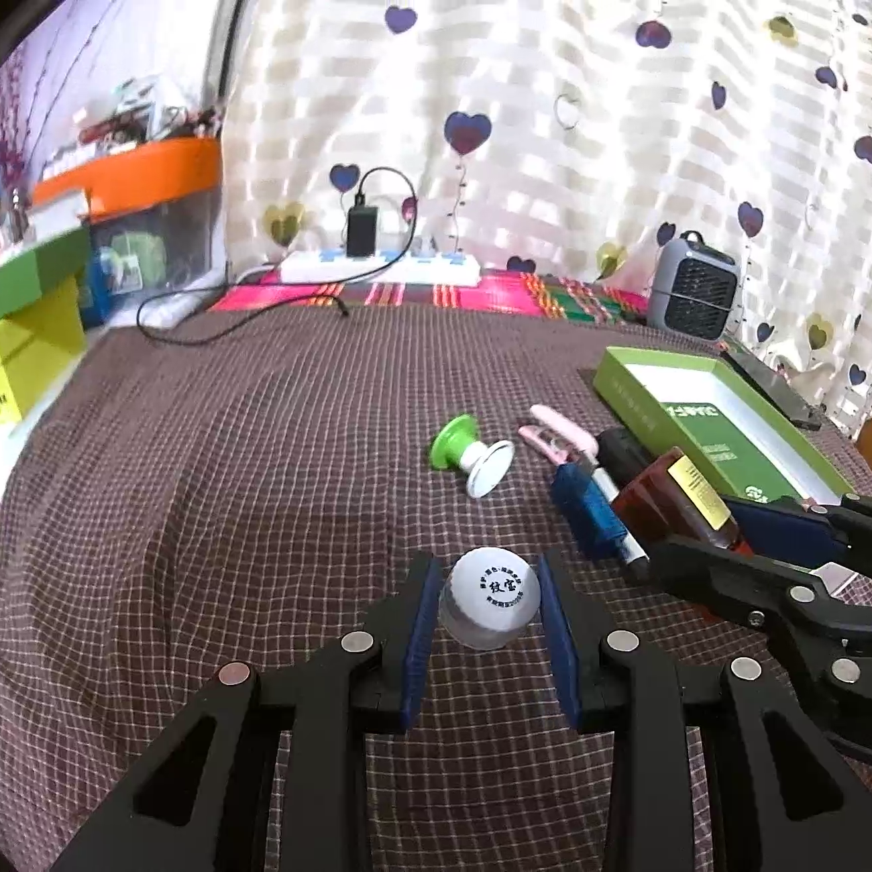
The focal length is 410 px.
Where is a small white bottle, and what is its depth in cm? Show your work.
Position in the image: (489, 608)
Edges: (454, 564), (521, 631)
Size in pixels = sqrt((521 - 454)**2 + (631 - 564)**2) = 95 px
Physical size ~ 2.6 cm
Distance from the camera = focal length * physical size / size in pixels = 410 * 2.6 / 95 = 11.2 cm
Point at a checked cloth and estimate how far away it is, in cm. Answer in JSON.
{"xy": [218, 504], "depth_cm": 18.4}
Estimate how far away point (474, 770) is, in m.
0.12
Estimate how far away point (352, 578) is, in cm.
16.9
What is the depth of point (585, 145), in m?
0.45
